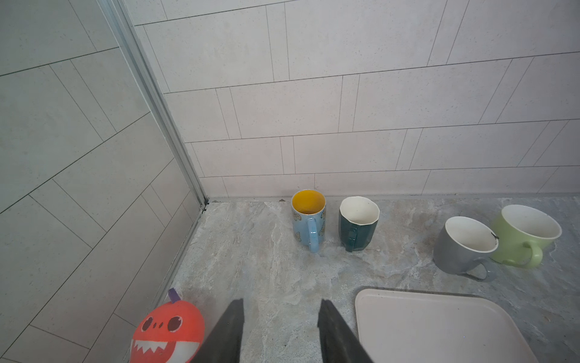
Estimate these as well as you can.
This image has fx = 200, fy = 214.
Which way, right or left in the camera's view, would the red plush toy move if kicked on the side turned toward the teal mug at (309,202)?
left

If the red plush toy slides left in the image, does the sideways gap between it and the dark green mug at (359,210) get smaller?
no

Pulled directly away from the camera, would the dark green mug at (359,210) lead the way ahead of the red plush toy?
yes

